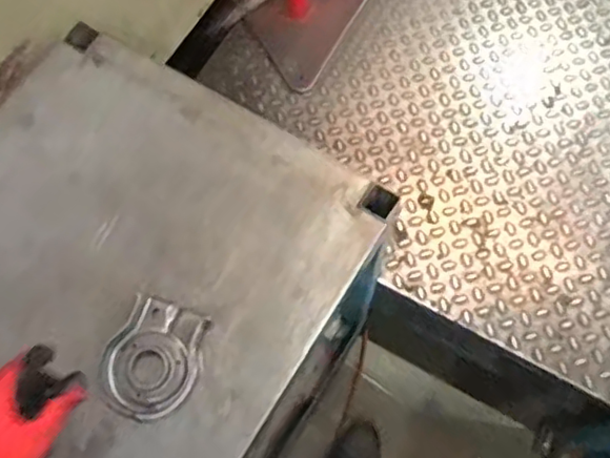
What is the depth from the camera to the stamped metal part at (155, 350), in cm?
69.2
